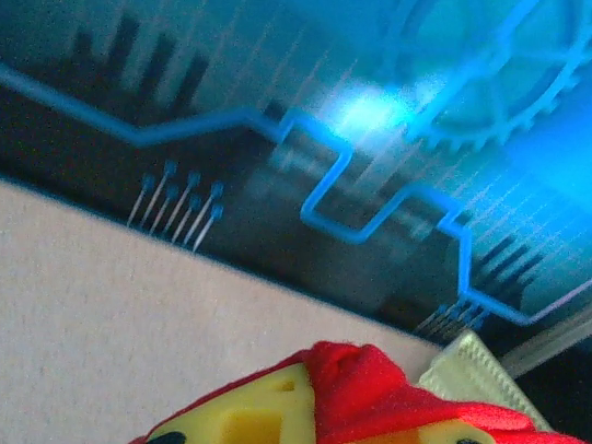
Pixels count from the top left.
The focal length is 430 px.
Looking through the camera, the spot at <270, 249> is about 29 in away.
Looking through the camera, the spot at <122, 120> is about 23 in away.
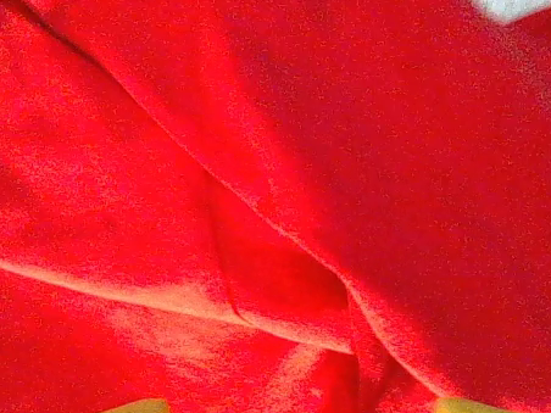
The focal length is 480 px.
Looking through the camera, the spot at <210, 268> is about 5 in away.
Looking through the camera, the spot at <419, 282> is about 5 in away.
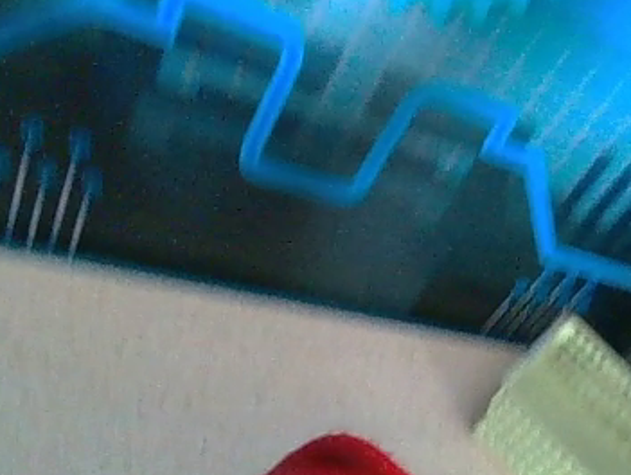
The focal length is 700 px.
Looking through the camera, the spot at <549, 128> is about 27 in away.
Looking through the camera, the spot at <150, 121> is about 25 in away.
